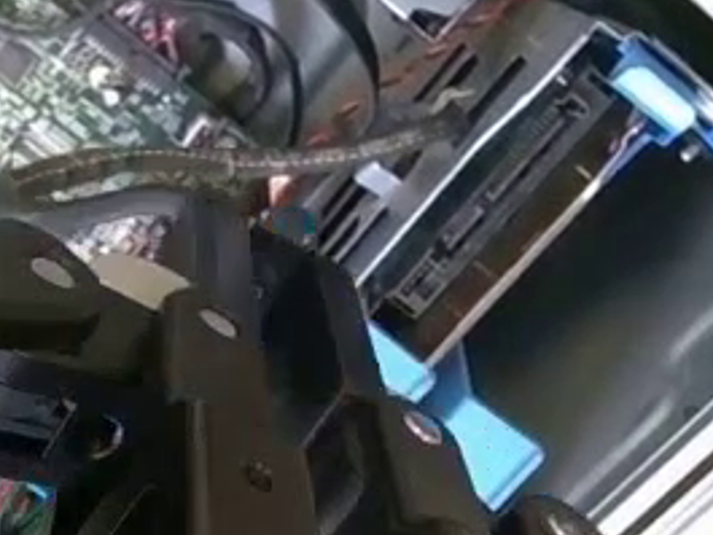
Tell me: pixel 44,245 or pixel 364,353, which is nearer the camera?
pixel 44,245
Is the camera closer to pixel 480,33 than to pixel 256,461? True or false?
False
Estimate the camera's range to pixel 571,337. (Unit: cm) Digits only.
29.4
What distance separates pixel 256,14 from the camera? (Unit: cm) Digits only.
34.3
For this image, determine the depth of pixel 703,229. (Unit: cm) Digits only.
27.8
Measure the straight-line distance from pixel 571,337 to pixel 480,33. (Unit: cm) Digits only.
8.8
